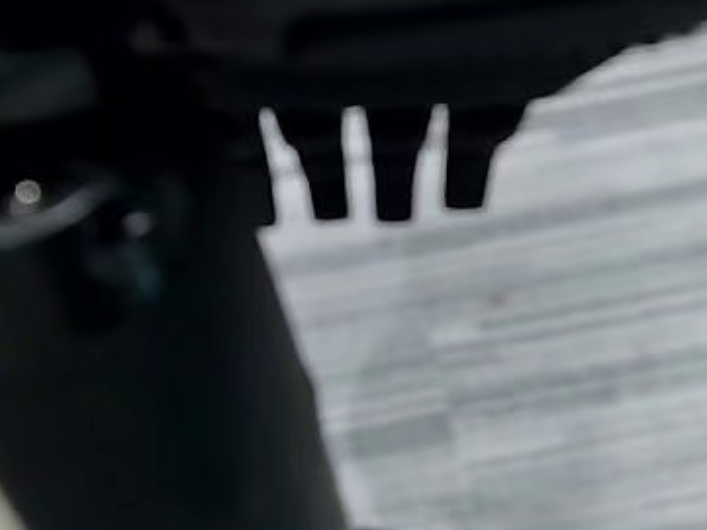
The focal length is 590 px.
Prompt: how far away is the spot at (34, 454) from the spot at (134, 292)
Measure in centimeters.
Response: 3.6 cm.

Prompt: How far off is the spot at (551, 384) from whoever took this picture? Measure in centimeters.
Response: 59.5 cm.

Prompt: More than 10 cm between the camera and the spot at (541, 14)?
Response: No.

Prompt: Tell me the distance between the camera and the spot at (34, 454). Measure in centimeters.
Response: 10.3 cm.

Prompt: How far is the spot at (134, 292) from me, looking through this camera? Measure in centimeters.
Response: 9.0 cm.

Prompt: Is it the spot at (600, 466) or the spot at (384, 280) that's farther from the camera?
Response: The spot at (384, 280).

